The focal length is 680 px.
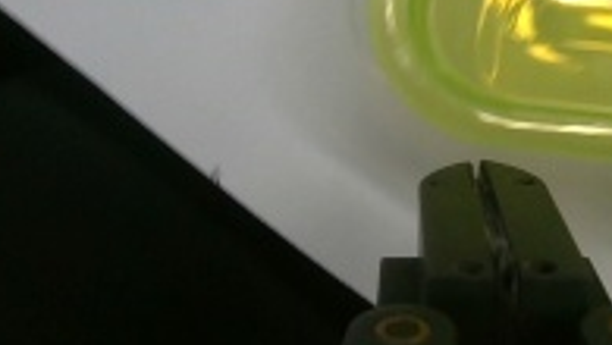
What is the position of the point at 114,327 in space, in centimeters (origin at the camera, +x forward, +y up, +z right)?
(18.6, -4.0, -4.8)

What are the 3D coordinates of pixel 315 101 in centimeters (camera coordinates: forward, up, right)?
(17.1, 1.7, 0.3)

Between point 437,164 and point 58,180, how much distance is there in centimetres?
10.0

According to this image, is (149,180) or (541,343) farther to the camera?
(149,180)

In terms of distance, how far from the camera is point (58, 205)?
19.2cm

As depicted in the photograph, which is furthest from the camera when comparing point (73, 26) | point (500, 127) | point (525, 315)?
point (73, 26)

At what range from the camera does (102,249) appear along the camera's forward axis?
0.619ft

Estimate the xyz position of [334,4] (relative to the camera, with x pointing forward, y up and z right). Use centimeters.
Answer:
(17.1, 4.2, 0.8)

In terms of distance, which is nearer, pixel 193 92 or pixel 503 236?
pixel 503 236

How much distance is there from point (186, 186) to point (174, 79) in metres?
0.027

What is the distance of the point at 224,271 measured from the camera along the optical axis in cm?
18.1

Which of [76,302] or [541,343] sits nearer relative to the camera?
[541,343]

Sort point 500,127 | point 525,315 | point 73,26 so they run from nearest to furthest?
point 525,315
point 500,127
point 73,26

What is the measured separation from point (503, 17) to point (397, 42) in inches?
1.09

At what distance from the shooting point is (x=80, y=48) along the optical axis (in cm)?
18.7

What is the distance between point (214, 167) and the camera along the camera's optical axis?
7.02 inches

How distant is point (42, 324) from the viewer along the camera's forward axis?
0.622 ft

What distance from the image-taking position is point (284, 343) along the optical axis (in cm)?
17.6

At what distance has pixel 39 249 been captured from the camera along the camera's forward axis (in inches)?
7.56

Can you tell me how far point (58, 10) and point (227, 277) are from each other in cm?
8.2

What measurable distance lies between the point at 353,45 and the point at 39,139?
3.46 inches

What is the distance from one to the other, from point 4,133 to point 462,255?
6.04 inches

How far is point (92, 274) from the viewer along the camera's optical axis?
0.618 feet
